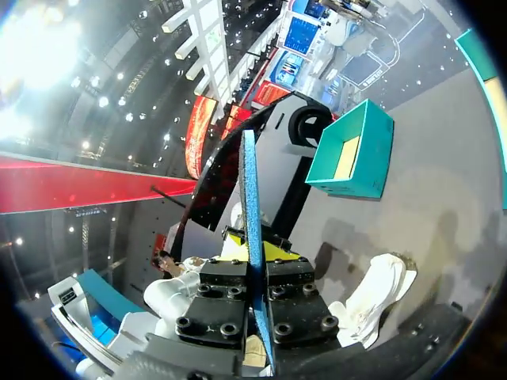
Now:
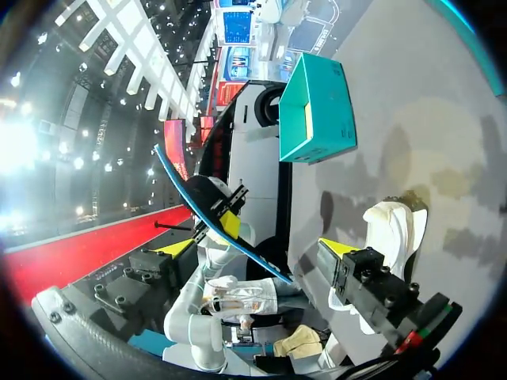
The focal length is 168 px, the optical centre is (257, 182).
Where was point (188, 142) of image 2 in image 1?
[212, 124]
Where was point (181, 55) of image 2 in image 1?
[238, 41]
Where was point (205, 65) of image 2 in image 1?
[256, 58]
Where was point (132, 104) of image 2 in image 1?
[175, 67]
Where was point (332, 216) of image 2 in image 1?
[334, 249]
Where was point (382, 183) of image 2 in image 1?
[391, 237]
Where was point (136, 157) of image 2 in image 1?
[158, 118]
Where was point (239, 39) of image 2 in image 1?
[298, 48]
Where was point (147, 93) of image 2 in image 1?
[193, 63]
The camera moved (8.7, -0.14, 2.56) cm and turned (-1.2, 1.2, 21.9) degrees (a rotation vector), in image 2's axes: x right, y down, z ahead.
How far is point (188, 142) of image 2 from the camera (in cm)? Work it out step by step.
Match in image 1: (212, 124)
Lens distortion: too large to triangulate
Depth: about 648.6 cm
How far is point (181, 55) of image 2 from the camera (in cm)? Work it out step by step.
Match in image 1: (238, 41)
Lens distortion: too large to triangulate
Depth: about 593.3 cm
